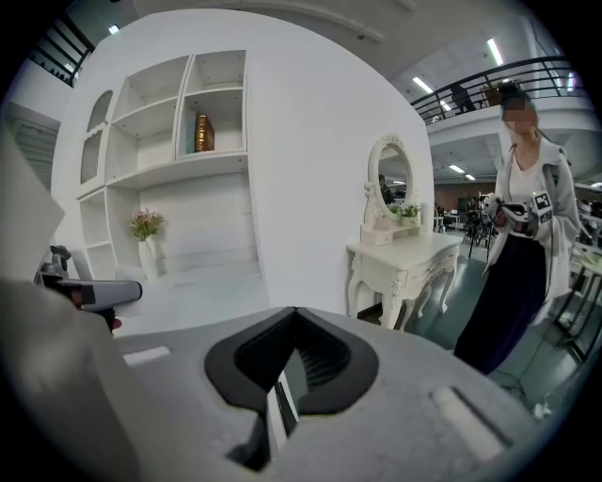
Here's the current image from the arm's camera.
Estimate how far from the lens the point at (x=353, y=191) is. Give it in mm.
I'd estimate 925mm.

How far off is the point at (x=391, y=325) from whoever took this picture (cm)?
It's roughly 64.4cm from the lens.

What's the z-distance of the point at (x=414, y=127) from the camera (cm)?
It's about 104.2cm away.

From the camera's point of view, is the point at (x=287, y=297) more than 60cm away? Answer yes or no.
yes

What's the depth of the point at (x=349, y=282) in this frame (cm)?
Depth: 105.2cm.

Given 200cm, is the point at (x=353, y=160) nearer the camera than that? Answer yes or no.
yes

